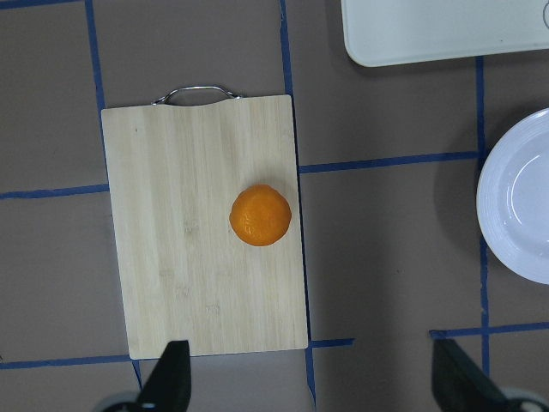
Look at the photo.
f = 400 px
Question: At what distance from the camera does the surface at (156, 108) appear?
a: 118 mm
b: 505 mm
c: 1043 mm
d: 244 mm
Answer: b

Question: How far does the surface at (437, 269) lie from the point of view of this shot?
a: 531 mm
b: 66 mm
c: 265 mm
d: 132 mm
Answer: a

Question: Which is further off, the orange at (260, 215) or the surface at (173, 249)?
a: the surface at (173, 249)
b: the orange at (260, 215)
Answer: a

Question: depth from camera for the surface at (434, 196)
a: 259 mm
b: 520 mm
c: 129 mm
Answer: b

